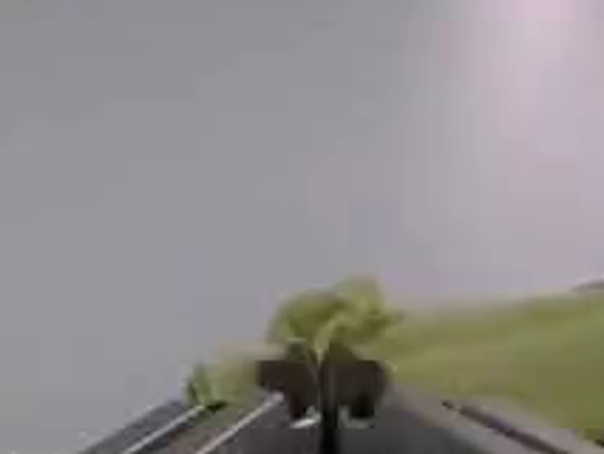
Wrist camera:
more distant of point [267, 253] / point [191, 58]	Point [191, 58].
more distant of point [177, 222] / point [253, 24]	Point [253, 24].
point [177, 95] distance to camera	42.2 cm.
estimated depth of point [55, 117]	40.1 cm.
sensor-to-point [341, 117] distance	40.8 cm.
